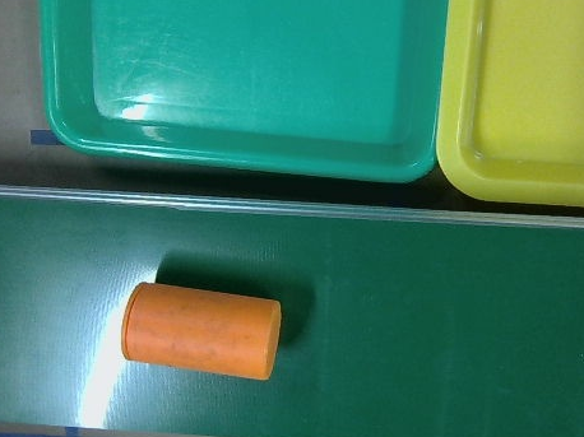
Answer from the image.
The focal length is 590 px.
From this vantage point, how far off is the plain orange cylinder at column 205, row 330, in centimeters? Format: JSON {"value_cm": 32}
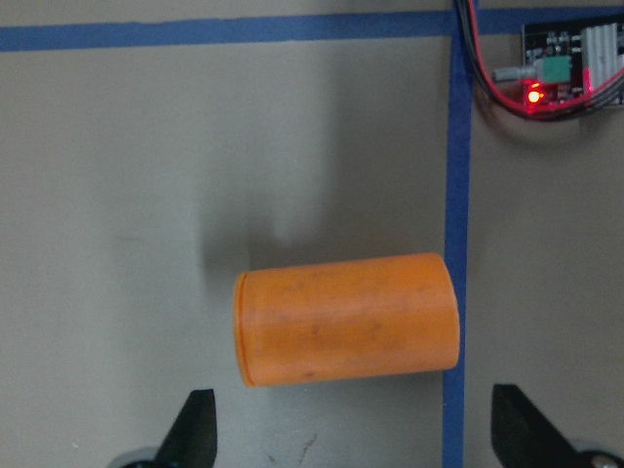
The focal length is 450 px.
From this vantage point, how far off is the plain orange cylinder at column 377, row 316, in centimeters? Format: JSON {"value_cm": 16}
